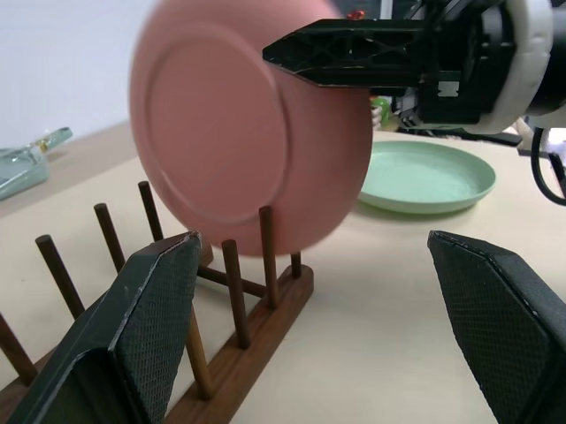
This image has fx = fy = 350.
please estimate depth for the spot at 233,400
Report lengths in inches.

Roughly 8 inches

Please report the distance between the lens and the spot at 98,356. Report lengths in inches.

Roughly 2 inches

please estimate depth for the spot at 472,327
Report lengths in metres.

Roughly 0.08 metres

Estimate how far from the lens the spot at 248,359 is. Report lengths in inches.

Roughly 8 inches

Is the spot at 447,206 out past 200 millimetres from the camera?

Yes

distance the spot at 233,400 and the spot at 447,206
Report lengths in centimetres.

Roughly 28 centimetres

